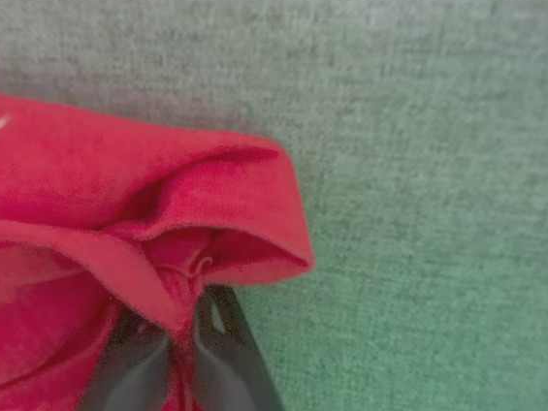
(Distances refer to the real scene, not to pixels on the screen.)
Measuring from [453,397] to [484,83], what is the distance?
2.23 inches

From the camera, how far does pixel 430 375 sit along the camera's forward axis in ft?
0.31

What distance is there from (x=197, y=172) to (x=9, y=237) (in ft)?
0.10

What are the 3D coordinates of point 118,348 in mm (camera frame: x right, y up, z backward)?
(-24, -22, -71)

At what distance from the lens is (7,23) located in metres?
0.07

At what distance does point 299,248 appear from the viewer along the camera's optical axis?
72 millimetres

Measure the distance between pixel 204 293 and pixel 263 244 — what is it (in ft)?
0.05

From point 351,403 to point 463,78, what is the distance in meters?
0.06

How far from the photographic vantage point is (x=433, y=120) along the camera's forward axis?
78mm

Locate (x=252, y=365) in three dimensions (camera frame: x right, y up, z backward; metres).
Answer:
(-0.003, -0.022, -0.068)

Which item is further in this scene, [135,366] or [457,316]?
[457,316]

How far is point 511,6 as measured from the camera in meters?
0.07

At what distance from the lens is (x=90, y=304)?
8.0cm

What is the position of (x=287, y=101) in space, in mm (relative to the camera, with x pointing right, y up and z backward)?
(2, 16, -76)

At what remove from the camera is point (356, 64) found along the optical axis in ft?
0.25

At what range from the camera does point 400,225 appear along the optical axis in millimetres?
84

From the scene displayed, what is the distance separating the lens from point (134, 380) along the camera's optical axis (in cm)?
6.6

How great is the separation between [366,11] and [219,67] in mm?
23

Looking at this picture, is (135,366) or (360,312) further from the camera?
(360,312)
